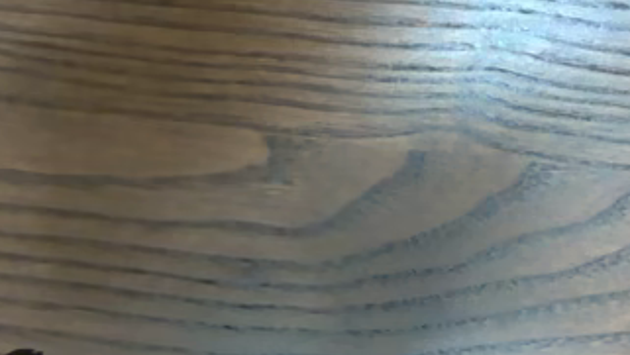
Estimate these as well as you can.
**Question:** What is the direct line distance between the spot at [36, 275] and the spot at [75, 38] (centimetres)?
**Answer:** 6.5 centimetres

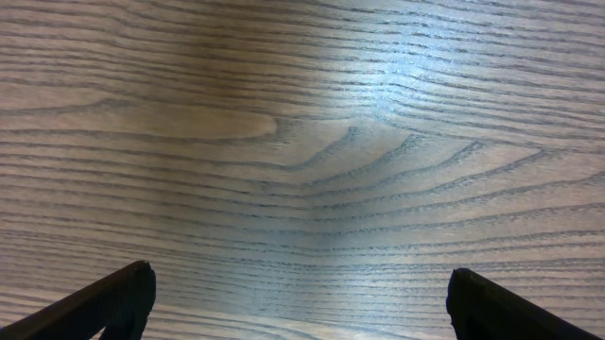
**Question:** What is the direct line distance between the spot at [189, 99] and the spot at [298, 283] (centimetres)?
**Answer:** 11.7 centimetres

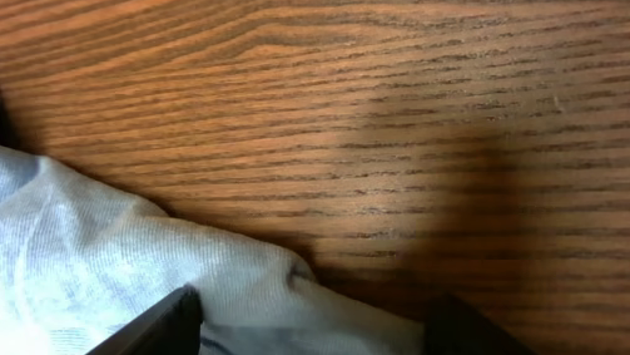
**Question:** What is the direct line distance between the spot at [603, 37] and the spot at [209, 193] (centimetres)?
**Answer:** 10.4 centimetres

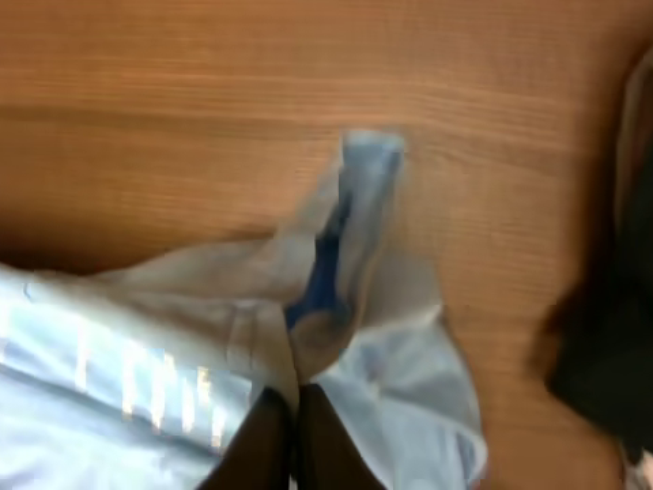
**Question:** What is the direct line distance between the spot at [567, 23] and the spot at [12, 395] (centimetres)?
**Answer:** 40.5 centimetres

